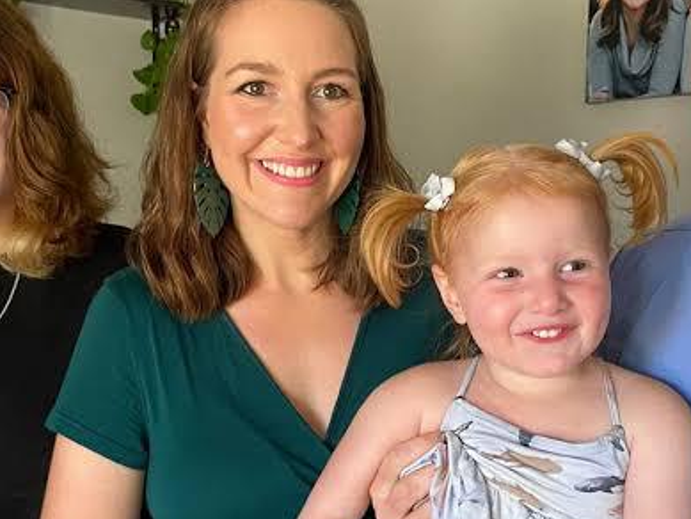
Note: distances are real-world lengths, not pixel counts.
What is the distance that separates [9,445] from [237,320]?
1.55 feet

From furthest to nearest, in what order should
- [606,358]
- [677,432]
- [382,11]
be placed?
[382,11], [606,358], [677,432]

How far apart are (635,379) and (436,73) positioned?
1.86 meters

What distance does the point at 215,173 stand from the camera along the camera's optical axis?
1646 millimetres

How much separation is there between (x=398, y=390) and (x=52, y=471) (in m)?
0.53

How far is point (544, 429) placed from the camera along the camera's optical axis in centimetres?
135

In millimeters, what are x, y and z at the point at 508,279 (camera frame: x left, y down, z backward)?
(-209, 26, -1335)

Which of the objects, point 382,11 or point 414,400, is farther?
point 382,11

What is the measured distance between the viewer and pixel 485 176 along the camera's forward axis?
138cm

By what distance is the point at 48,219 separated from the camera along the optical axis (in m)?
1.90

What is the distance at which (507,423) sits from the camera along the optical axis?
1344 millimetres

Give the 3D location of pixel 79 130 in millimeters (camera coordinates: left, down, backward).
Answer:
(512, -249, -2039)

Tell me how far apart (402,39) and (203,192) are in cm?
170

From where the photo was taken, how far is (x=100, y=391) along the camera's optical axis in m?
1.52

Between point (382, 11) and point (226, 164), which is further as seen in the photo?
point (382, 11)

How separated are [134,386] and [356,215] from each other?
44 centimetres

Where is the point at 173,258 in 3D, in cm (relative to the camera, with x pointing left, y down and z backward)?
(26, 0, -160)

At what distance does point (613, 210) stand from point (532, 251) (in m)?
1.27

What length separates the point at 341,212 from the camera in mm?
1711

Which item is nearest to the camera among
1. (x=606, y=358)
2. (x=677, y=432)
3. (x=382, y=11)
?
(x=677, y=432)

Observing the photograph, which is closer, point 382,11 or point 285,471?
point 285,471

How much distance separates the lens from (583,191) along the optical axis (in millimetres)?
1356

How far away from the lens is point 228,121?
1527mm
